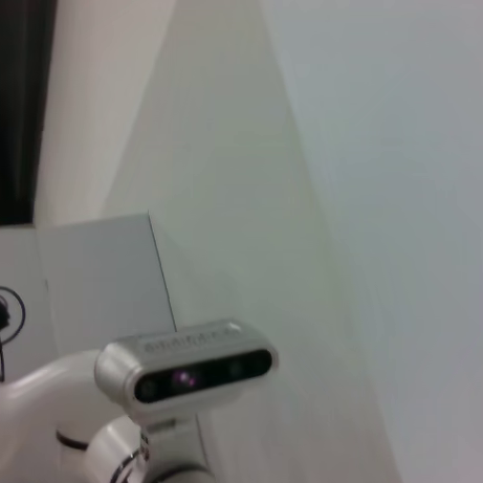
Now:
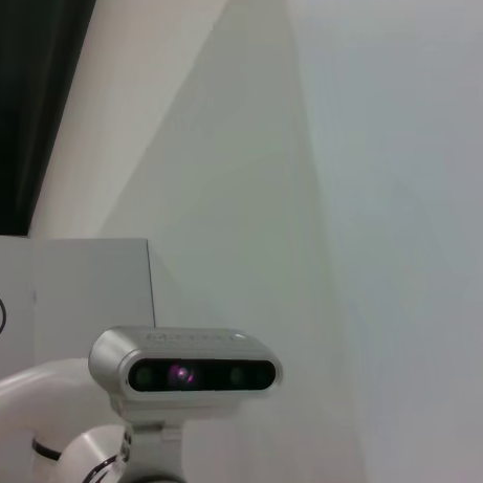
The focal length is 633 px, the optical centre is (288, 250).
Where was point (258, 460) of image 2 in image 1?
[283, 418]
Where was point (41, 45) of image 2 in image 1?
[14, 30]
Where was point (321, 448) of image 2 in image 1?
[340, 402]
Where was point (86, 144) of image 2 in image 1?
[74, 125]
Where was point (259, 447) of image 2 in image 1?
[282, 406]
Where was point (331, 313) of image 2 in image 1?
[334, 272]
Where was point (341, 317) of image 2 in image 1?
[343, 277]
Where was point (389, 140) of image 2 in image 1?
[368, 97]
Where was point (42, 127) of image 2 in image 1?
[29, 113]
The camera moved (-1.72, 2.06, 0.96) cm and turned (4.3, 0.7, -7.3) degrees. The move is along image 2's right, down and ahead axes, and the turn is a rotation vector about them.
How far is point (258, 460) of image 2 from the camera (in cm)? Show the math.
Same point in image 1: (283, 418)
Lens distortion: small
With the camera's turn undone = (283, 418) rotated by (-4.3, -0.7, 7.3) degrees = (250, 467)
Disparity in x = 250 - 258 = -8 px, too small to triangulate
Estimated depth ~ 125.9 cm
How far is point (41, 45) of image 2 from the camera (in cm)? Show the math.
Same point in image 1: (14, 30)
Lens distortion: small
With the camera's turn undone = (14, 30) rotated by (-4.3, -0.7, 7.3) degrees = (38, 48)
Disparity in x = 38 - 41 = -3 px, too small to triangulate
Estimated depth ~ 382.6 cm
